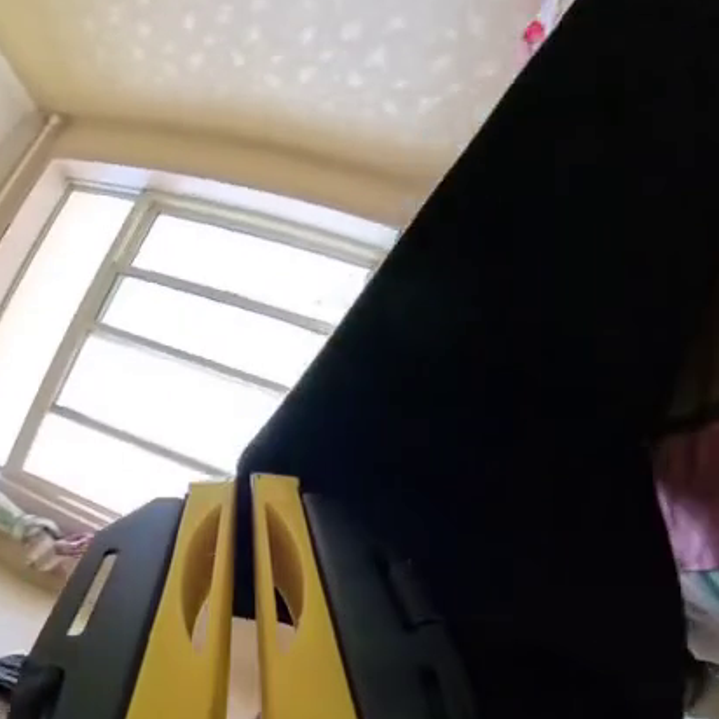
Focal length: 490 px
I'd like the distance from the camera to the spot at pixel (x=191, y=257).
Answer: Approximately 7.4 ft.
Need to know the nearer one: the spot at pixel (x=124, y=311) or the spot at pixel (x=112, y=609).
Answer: The spot at pixel (x=112, y=609).
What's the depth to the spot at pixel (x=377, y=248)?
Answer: Approximately 7.4 ft.
